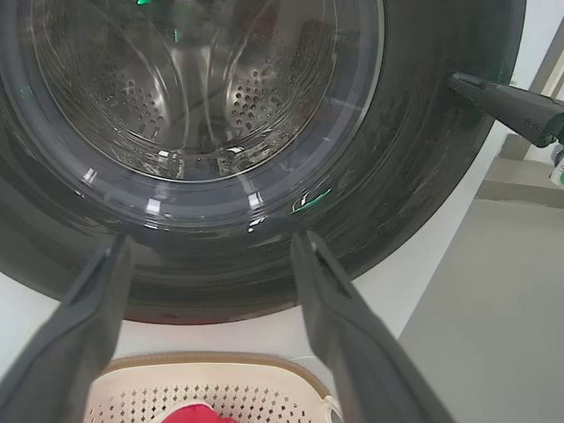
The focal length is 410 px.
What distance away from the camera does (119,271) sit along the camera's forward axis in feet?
0.30

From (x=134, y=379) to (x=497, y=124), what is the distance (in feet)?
1.54

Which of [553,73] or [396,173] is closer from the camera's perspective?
[396,173]

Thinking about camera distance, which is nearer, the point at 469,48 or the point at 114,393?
the point at 469,48

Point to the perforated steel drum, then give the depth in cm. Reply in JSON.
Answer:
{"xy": [192, 107], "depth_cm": 37.3}

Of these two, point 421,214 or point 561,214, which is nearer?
point 421,214

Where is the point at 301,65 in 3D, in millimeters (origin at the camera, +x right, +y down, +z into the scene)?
(17, -129, 363)

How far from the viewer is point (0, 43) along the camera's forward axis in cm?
28.5

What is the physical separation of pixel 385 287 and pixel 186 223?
243mm

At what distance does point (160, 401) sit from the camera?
490 mm

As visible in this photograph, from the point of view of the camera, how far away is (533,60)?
37.6 cm

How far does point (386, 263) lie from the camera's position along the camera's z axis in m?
0.47

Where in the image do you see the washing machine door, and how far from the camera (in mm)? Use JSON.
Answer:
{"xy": [442, 7], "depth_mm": 307}

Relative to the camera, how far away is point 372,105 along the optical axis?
35.9 centimetres

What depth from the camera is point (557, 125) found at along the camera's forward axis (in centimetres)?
26.7

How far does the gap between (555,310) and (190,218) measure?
96.1 centimetres

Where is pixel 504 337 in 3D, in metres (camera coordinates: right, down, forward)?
(0.446, 0.255, 0.881)

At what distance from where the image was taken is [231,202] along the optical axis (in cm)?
41.1

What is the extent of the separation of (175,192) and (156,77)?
11.5 cm
